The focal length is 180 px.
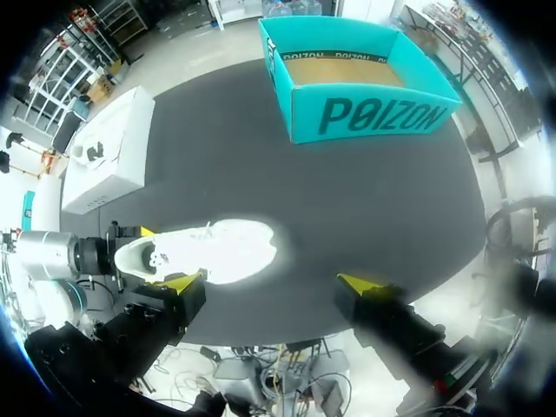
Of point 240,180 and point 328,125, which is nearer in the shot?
point 328,125

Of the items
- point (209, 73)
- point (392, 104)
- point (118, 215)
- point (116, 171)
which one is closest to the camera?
point (392, 104)

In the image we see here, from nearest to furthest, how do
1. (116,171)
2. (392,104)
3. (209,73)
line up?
(392,104) → (116,171) → (209,73)

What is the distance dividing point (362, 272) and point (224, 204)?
0.295 metres

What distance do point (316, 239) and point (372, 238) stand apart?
0.367 ft

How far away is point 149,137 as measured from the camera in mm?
391

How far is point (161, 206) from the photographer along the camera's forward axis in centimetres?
35.6

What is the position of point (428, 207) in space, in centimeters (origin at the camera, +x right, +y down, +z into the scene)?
(35.7, -0.5, 30.5)

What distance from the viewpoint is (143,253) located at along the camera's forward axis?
0.965 feet

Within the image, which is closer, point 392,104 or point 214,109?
point 392,104

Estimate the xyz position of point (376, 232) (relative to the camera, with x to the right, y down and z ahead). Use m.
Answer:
(0.201, 0.044, 0.311)

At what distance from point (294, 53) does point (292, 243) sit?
19.04 inches

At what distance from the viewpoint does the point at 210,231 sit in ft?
0.843

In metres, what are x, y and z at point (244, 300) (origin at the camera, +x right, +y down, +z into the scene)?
(-0.052, 0.171, 0.315)

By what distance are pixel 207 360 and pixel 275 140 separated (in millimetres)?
1515

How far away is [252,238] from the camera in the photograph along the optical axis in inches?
10.42

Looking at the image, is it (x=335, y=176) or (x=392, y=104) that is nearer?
(x=392, y=104)

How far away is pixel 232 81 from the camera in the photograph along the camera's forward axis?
39.2 centimetres

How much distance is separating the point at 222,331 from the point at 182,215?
0.257 metres

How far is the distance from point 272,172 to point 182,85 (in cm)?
41.2

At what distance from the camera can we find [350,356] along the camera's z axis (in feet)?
2.795

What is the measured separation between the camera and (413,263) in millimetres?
293

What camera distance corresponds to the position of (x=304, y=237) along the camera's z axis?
323mm
